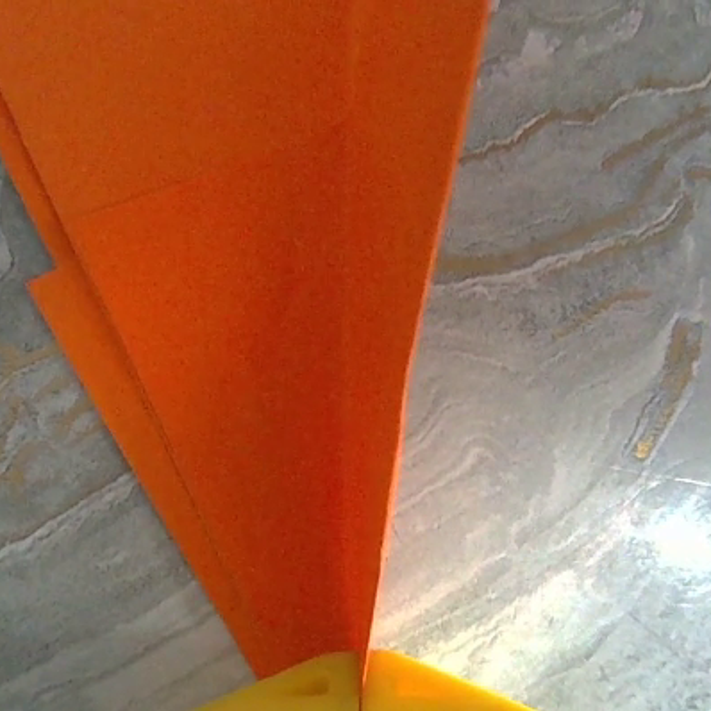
**Question:** Sideways and up-down adjustment to point the claw at the paper plane at <276, 340>?
**Answer:** You'd go 1.1 cm left and 4.2 cm up.

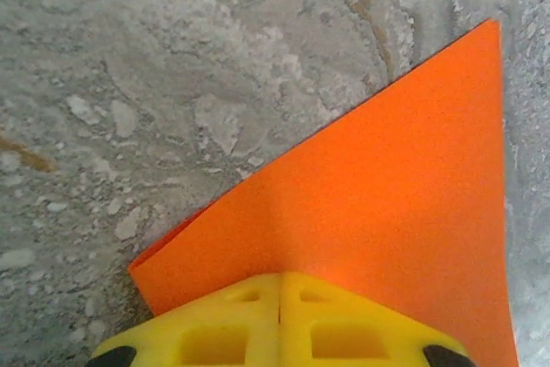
**Question:** Sideways and up-down adjustment to point the claw at the paper at <393, 196>?
**Answer:** You'd go 2.7 cm right and 1.2 cm up.

